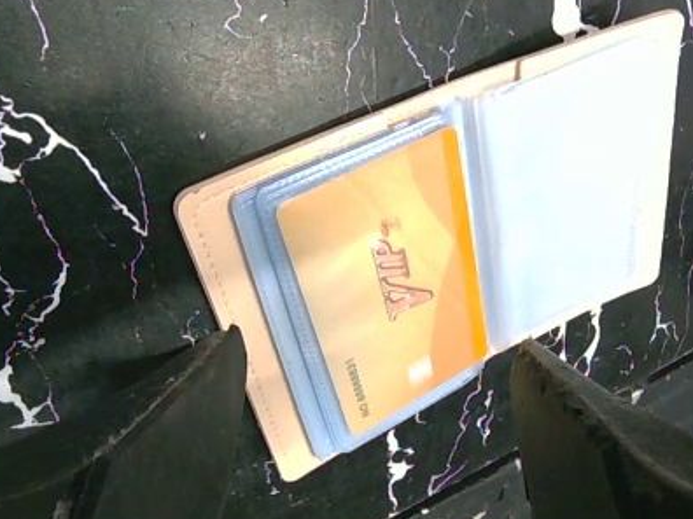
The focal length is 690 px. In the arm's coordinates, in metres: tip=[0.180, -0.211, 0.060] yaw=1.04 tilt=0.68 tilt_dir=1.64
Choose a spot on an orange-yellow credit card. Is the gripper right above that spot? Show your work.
Orange-yellow credit card: pixel (378, 238)
Going straight down, the gripper lands at: (296, 276)
Gap right in the picture ≈ 0.024 m
Gap up in the picture ≈ 0.004 m
Picture right, in the arm's axes = (cos(yaw), sin(yaw)) = (cos(1.04), sin(1.04)) = (0.506, 0.862)
Picture up, in the arm's axes = (-sin(yaw), cos(yaw)) = (-0.862, 0.506)
Move = gap right × picture right + gap up × picture up = 0.024 × (0.506, 0.862) + 0.004 × (-0.862, 0.506) = (0.009, 0.023) m
New position = tip + move = (0.180, -0.211) + (0.009, 0.023) = (0.189, -0.188) m
Length of the move = √(0.009² + 0.023²) = 0.025 m
Lined up (within 0.02 m)? 0.025 ≥ 0.02, so no
